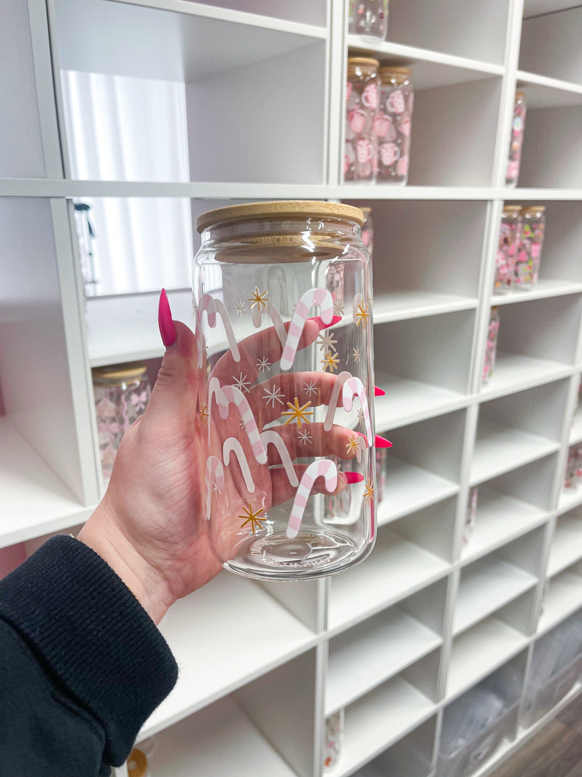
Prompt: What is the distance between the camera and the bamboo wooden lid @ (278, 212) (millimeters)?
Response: around 351 mm

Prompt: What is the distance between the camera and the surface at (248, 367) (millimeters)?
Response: around 391 mm

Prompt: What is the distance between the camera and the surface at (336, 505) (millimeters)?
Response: around 435 mm

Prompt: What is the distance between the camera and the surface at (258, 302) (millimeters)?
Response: around 388 mm

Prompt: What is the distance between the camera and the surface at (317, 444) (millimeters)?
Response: around 402 mm

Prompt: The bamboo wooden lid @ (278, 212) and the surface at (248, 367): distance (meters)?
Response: around 0.076 m

